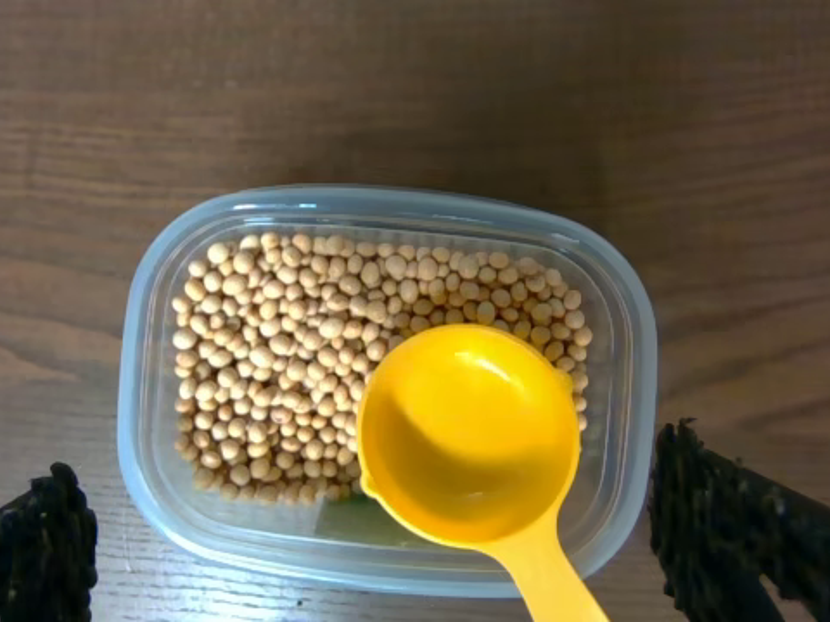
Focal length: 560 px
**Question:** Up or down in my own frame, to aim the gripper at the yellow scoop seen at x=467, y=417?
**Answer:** To aim directly at the yellow scoop seen at x=467, y=417, the end effector must shift, in its own frame, down.

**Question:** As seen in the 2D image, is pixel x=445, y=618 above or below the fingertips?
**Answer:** In the 2D image, pixel x=445, y=618 is below the fingertips.

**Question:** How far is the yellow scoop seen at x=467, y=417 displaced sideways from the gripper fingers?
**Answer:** Roughly 3.6 cm to the right for the yellow scoop.

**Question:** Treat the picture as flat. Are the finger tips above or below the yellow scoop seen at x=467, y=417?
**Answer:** In the picture, the finger tips are below the yellow scoop seen at x=467, y=417.

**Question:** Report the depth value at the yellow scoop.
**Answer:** The depth is 17.6 cm.

